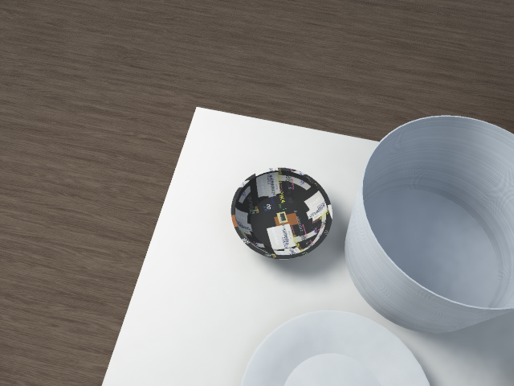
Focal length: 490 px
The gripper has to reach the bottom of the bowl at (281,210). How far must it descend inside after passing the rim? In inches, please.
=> 1.3
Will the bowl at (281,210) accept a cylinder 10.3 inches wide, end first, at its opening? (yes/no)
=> no
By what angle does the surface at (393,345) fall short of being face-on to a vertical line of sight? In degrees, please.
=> 24
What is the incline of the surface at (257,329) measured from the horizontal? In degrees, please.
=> 0
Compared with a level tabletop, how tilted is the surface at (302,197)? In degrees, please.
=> 48
